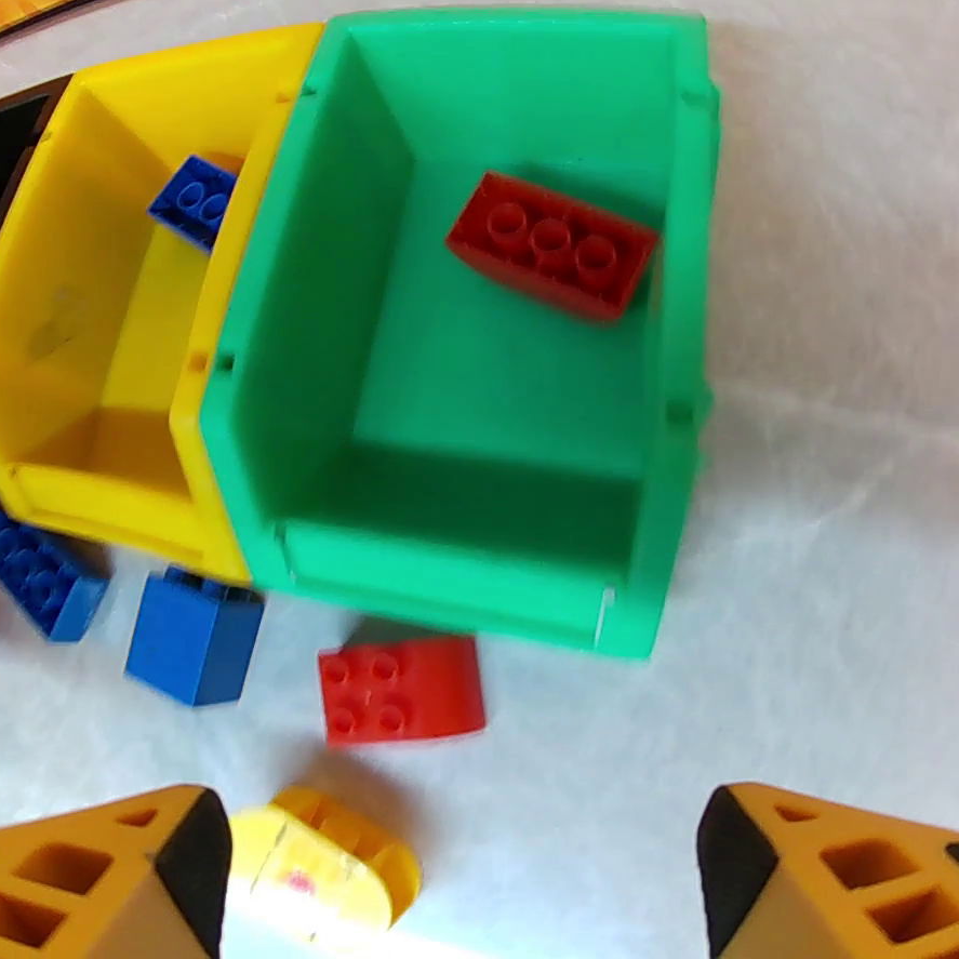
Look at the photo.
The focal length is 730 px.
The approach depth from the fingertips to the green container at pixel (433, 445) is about 15.7 cm.
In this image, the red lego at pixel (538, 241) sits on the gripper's right.
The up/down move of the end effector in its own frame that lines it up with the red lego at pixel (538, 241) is 3.9 cm up.
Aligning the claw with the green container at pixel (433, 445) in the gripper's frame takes 0.6 cm left and 2.7 cm down.
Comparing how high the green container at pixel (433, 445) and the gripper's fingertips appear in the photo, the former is higher.
